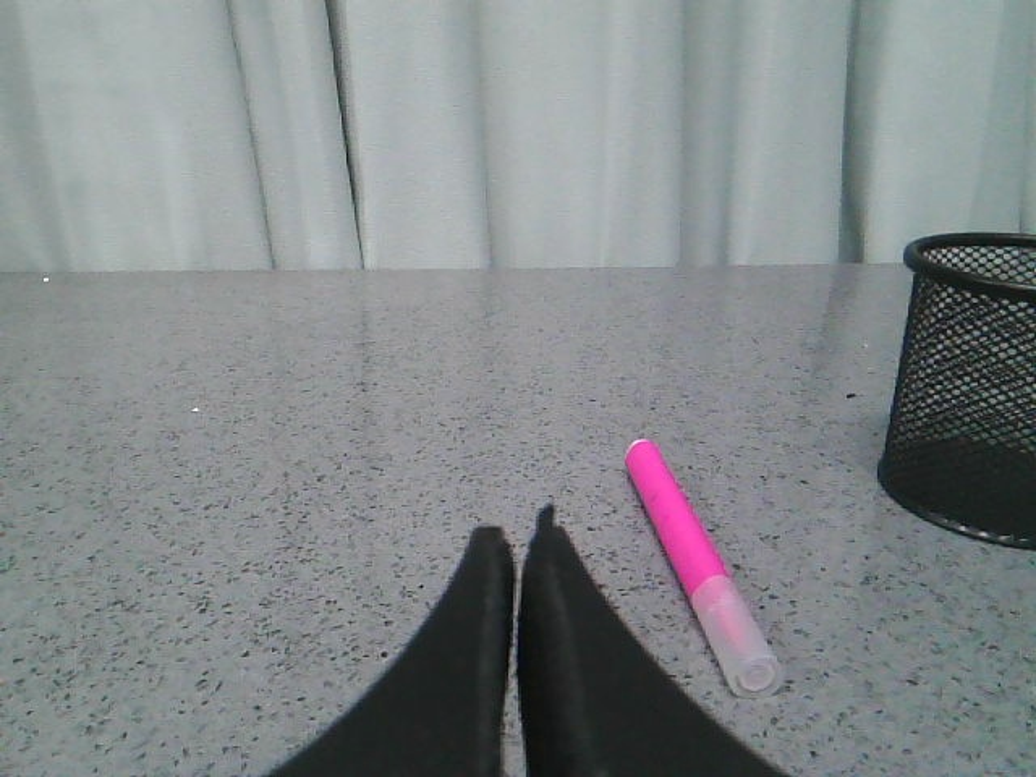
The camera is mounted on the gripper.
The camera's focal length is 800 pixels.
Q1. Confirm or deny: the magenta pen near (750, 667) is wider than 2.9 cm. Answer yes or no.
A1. No.

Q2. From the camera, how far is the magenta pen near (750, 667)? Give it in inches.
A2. The magenta pen near (750, 667) lies at roughly 8.8 in from the camera.

